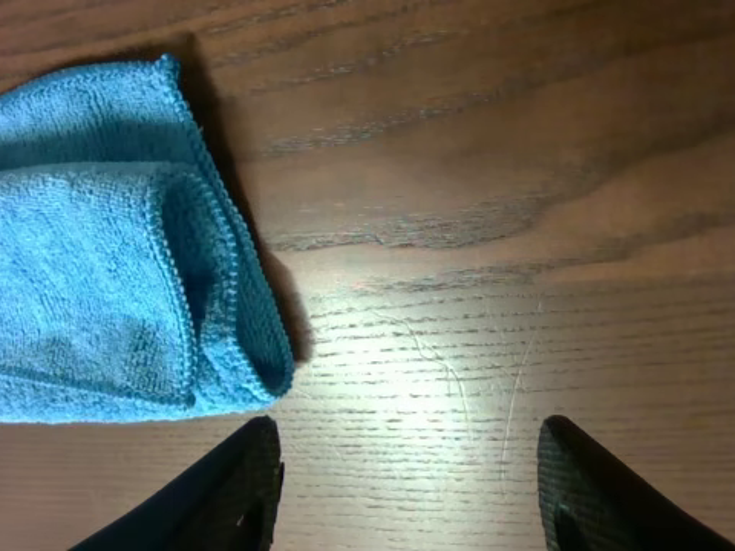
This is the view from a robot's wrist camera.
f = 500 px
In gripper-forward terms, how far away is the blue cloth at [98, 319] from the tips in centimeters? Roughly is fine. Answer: 7
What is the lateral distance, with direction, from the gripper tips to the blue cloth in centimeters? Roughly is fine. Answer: left 10
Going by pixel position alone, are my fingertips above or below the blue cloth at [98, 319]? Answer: below
